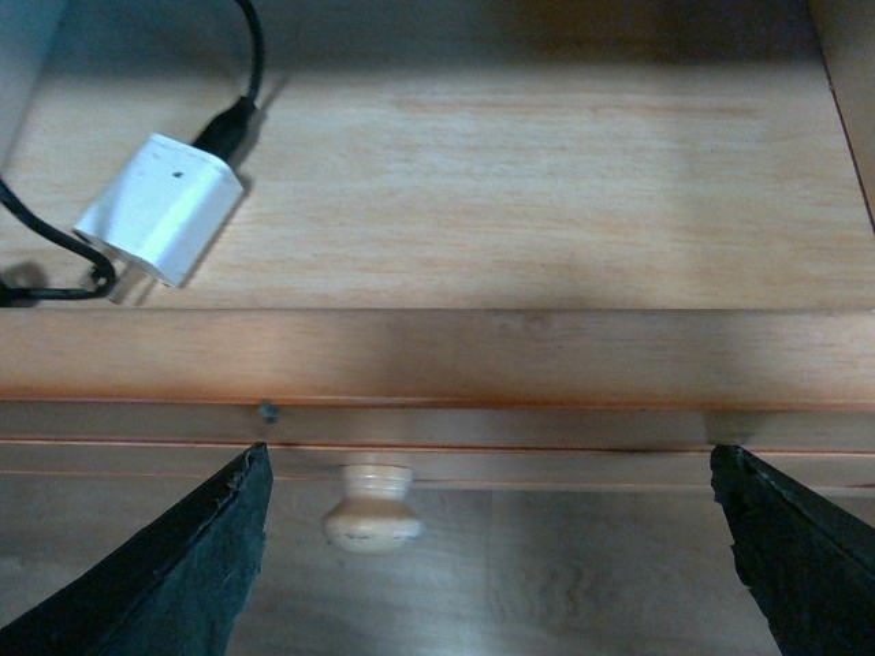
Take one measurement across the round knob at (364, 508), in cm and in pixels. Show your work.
True span ~ 1.7 cm
Endpoints: (331, 508), (412, 508)
Apparent span = 412 - 331 = 81 px
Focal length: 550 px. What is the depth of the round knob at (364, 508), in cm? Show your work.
Distance from the camera = focal length * true span / apparent span = 550 * 1.7 / 81 = 11.5 cm
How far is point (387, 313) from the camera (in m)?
0.084
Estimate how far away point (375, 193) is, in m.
0.205
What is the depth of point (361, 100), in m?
0.223
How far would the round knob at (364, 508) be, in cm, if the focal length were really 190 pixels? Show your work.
Distance from the camera = focal length * true span / apparent span = 190 * 1.7 / 81 = 4.0 cm
